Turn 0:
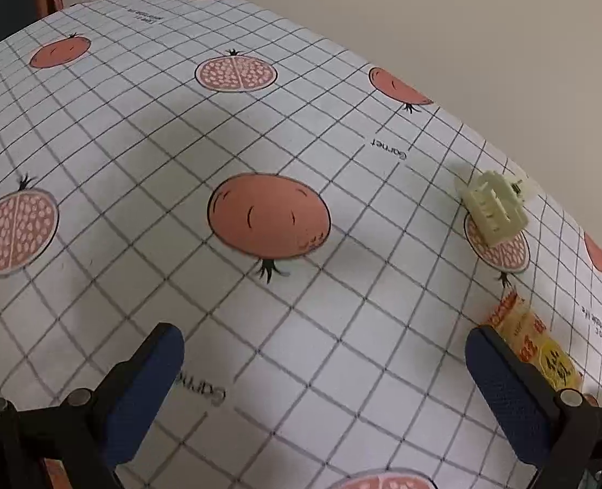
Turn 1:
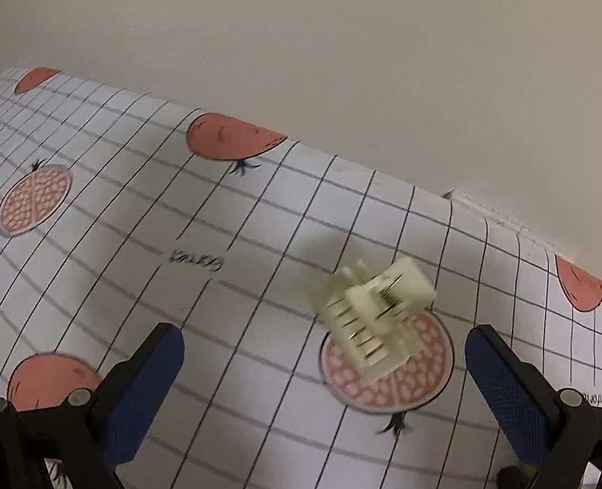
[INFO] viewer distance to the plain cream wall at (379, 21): 17.1cm
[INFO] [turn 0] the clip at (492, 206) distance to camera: 22.2cm
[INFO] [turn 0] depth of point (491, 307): 19.9cm
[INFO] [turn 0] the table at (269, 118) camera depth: 23.6cm
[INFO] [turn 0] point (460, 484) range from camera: 13.6cm
